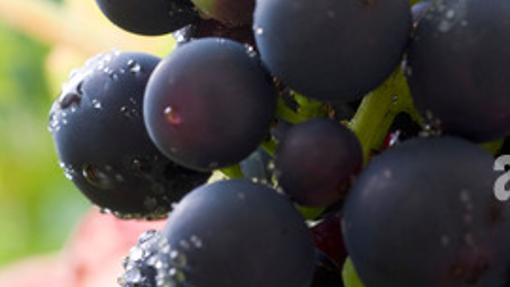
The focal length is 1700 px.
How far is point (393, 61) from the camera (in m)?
0.15
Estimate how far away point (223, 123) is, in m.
0.15
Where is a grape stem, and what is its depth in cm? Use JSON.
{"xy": [382, 112], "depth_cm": 15.9}
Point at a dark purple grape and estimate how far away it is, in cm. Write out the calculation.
Pixel: (116, 140)
Endpoints: (85, 63), (152, 219)
Span in pixels = √((152 - 85)² + (219 - 63)²) = 170 px
Actual span ≈ 1.6 cm
Distance from the camera = focal length · actual span / span in pixels = 1700 · 1.6 / 170 = 16.0 cm
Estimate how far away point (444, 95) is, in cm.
14.7
